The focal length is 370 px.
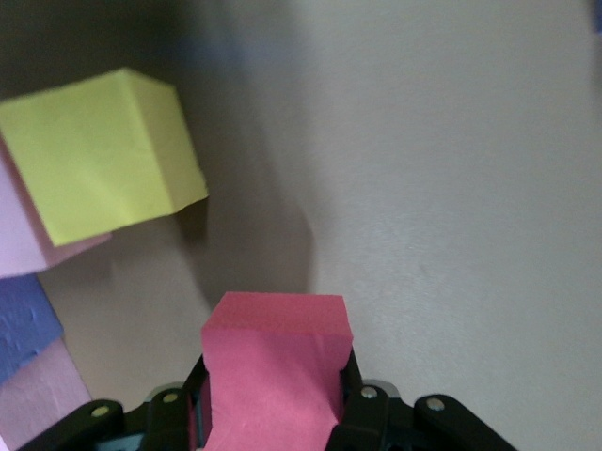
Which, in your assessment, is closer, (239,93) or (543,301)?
(239,93)

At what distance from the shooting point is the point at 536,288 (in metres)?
0.231

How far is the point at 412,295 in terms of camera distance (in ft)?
0.758

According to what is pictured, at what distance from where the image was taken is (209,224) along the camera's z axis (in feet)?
0.724

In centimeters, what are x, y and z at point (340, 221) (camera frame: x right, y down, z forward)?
(2.3, -0.3, 22.0)

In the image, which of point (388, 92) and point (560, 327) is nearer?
point (388, 92)

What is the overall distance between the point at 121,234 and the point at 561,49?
0.273m

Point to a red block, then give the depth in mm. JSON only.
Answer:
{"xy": [272, 376], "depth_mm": 134}

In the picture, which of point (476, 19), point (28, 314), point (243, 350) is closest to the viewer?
point (243, 350)

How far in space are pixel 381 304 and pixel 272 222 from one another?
87mm

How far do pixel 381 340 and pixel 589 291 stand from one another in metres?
0.136

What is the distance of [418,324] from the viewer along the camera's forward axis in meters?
0.236

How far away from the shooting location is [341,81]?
0.203 m

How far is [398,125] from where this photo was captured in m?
0.208

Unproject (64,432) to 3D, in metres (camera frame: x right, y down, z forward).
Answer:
(-0.064, 0.055, 0.096)

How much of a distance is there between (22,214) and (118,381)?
0.139 meters

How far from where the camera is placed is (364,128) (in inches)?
8.20

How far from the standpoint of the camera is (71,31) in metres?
0.198
